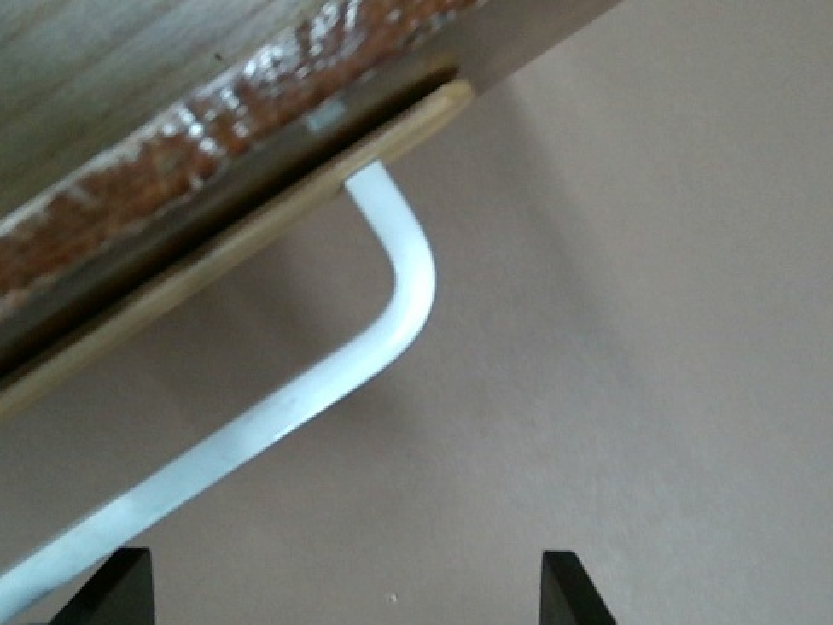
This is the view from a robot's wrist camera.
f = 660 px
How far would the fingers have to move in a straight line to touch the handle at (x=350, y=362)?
6.8 centimetres
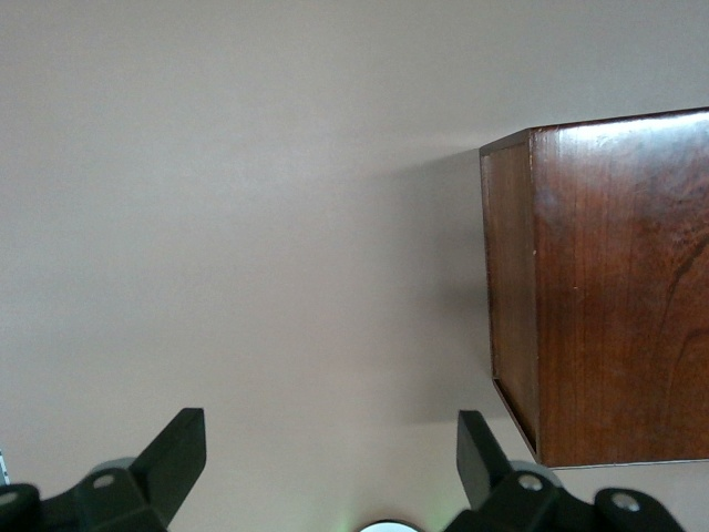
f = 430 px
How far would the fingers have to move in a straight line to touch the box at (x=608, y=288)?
34.8 centimetres
